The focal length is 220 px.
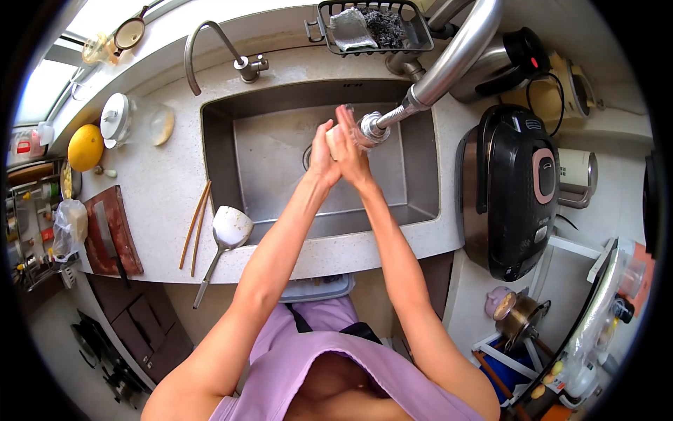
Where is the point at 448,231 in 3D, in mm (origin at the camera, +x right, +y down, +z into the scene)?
(309, 69, 510)

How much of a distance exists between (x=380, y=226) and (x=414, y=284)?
0.12 m

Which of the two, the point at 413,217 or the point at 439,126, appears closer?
the point at 439,126

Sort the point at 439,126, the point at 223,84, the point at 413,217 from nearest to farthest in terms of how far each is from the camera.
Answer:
the point at 223,84, the point at 439,126, the point at 413,217

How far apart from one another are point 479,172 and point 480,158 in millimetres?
27

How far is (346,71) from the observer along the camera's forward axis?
409 millimetres

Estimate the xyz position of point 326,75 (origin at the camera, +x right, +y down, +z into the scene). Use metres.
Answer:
(-0.013, -0.282, 0.410)

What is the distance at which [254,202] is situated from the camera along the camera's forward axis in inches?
26.91

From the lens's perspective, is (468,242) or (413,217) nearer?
(468,242)

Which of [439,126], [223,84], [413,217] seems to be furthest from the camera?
[413,217]

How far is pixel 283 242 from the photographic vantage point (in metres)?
0.33

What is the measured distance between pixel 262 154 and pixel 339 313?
0.54m

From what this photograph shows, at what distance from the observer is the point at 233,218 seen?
470mm

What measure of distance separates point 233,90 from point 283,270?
394 mm

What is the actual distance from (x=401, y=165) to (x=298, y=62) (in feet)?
1.55

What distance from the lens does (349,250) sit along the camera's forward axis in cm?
49.1

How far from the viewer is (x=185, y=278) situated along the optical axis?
1.559 ft

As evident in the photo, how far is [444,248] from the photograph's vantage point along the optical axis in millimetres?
519

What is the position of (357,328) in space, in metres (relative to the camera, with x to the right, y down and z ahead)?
(0.062, 0.307, 0.473)

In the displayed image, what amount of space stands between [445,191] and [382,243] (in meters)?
0.25

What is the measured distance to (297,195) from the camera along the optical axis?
0.36 metres

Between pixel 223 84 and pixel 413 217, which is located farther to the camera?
pixel 413 217

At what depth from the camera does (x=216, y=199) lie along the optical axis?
0.57 metres
